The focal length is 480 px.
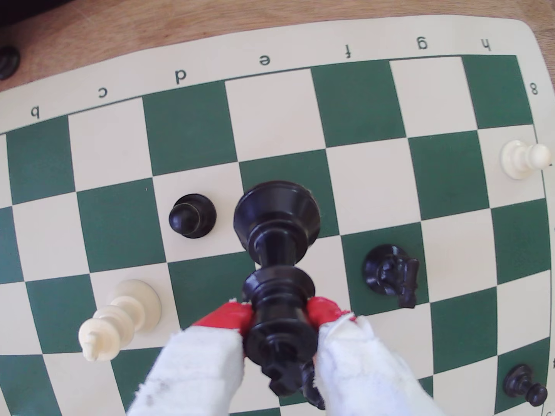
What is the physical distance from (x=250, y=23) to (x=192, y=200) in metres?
0.08

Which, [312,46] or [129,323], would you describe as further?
[312,46]

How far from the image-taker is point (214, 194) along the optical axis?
0.20 metres

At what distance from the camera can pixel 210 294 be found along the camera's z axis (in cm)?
20.2

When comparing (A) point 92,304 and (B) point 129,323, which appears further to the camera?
(A) point 92,304

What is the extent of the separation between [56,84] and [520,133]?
0.23 m

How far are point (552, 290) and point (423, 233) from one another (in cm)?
8.8

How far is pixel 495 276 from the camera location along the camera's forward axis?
20.6 cm

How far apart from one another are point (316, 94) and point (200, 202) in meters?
0.07

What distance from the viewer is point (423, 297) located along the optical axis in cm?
20.5

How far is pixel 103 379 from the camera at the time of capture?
201mm

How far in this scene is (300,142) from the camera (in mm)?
202

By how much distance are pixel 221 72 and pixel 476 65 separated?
0.402 ft

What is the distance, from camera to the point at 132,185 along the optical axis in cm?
20.0

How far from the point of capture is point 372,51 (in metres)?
0.20

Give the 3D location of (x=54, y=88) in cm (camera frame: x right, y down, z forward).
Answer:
(-10.5, -5.8, 19.8)

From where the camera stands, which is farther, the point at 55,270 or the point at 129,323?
the point at 55,270

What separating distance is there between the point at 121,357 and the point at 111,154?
93 mm

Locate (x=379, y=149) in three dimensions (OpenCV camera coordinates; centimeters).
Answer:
(4.5, -2.6, 20.3)

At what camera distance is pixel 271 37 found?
201 millimetres

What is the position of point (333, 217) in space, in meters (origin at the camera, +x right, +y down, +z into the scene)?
(0.024, 0.004, 0.203)
